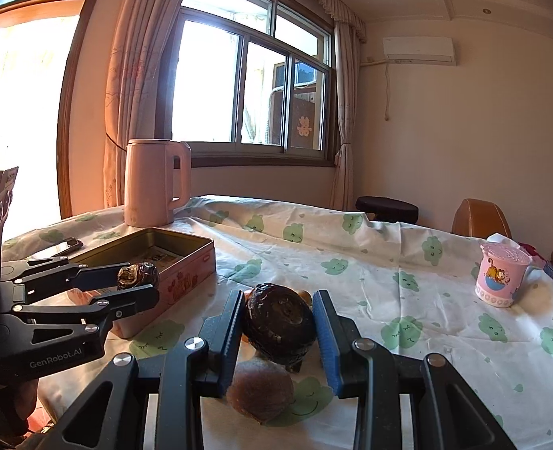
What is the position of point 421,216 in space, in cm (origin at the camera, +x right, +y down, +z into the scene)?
(147.2, -9.1, 217.9)

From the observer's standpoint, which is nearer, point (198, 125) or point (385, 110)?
point (198, 125)

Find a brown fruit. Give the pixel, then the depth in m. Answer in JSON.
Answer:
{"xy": [260, 396], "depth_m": 0.122}

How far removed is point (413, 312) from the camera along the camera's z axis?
264 millimetres

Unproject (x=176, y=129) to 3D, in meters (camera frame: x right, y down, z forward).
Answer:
(-0.597, -0.575, 1.311)

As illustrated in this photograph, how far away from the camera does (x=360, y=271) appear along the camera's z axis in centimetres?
38.3

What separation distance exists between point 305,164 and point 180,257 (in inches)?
73.65

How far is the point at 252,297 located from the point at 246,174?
161.8 cm

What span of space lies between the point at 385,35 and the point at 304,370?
3.12 metres

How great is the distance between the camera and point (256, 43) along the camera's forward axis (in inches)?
59.83

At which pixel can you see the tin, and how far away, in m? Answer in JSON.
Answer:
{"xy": [178, 265], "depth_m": 0.279}

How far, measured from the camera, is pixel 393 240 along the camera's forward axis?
0.43 meters

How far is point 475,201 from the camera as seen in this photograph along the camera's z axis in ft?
3.69

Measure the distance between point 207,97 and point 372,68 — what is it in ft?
6.38

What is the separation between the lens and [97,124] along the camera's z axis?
0.87 meters

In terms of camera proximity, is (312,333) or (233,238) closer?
(312,333)

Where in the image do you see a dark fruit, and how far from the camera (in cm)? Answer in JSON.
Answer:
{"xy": [279, 323], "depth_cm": 9.7}

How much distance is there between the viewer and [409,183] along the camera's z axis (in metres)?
2.22

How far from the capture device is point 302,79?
2.02 meters
